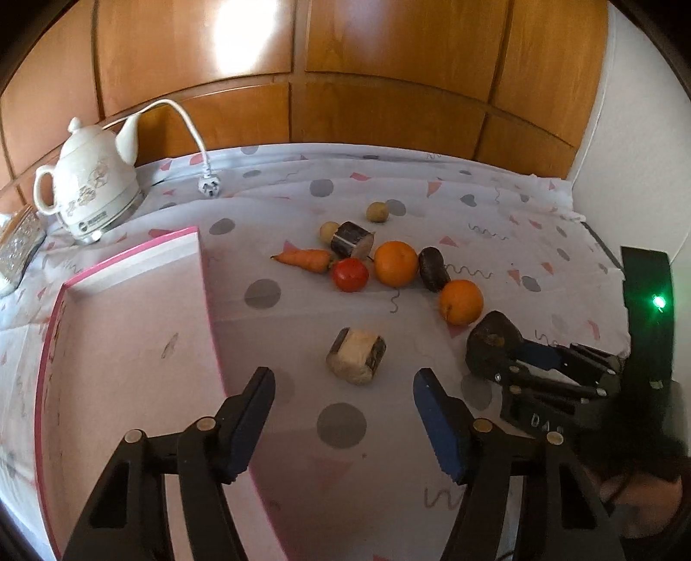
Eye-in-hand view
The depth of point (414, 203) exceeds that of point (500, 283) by 81 millimeters.
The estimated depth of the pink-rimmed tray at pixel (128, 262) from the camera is 203 millimeters.
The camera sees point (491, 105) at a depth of 371 millimeters.
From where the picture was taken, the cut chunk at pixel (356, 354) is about 153 millimeters away.
